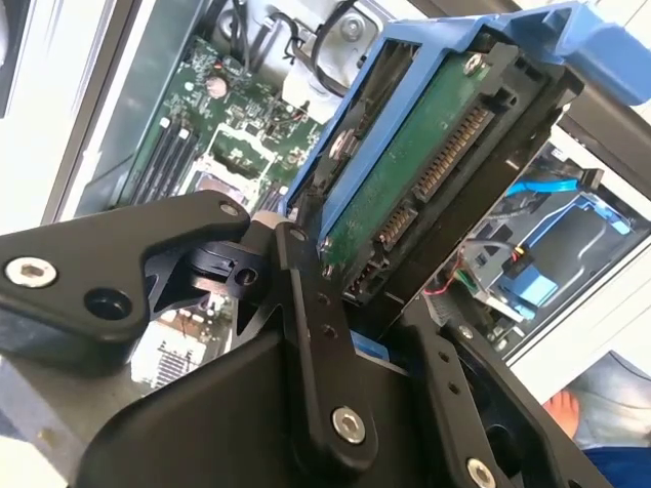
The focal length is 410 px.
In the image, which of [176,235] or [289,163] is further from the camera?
[289,163]

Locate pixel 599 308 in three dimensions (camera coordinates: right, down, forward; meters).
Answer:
(0.403, 0.094, 0.593)

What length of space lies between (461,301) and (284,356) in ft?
1.398

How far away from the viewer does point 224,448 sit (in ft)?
0.199

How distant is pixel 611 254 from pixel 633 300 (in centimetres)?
31.9

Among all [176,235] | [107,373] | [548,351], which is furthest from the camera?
[548,351]

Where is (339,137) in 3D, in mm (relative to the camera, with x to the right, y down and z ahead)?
(6, -43, 167)

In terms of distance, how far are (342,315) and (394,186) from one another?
40 mm

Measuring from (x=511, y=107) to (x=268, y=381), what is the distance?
7.9cm

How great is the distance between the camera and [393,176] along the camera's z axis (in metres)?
0.112

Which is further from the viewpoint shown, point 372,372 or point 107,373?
point 372,372

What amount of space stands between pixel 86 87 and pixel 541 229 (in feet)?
1.287

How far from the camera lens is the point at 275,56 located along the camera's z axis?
41.4 cm

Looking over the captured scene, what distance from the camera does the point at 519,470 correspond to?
91 mm

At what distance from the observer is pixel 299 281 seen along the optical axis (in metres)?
0.094

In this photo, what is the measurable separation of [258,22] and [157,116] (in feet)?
0.465

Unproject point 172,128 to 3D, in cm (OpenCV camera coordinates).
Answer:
(-16.1, -12.1, 42.6)

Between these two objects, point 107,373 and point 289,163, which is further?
point 289,163

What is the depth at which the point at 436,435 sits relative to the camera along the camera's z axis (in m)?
0.077

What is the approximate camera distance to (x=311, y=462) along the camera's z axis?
0.202 ft

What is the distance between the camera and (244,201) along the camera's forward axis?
46.1 centimetres

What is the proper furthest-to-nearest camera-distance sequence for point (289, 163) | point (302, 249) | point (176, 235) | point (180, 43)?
point (289, 163), point (180, 43), point (302, 249), point (176, 235)

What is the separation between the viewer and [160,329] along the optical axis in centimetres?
50.0
